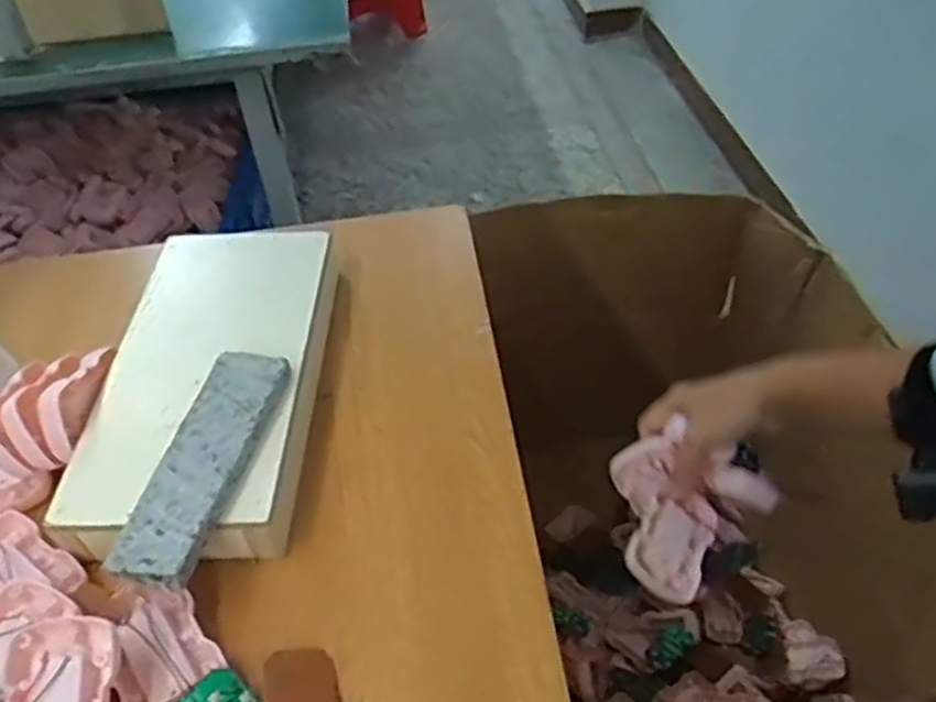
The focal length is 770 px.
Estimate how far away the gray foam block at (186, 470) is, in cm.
46.2
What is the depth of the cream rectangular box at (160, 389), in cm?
54.5
